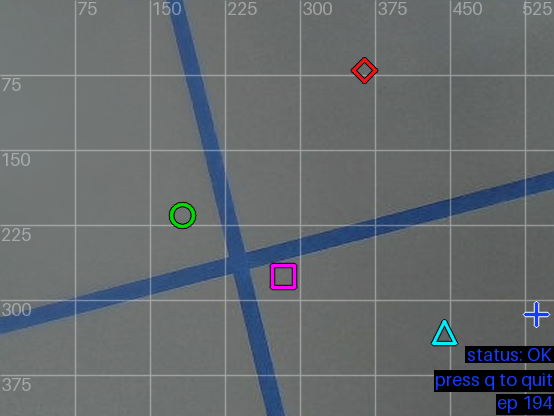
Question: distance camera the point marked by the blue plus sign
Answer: about 36.2 centimetres

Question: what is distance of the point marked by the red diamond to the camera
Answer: about 38.7 centimetres

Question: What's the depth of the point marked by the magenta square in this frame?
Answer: about 37.2 centimetres

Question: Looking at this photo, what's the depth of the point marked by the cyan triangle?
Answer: about 36.3 centimetres

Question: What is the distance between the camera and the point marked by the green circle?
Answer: about 37.9 centimetres

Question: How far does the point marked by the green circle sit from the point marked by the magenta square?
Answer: about 7.0 centimetres

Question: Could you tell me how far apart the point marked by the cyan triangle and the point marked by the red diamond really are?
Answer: about 16.0 centimetres

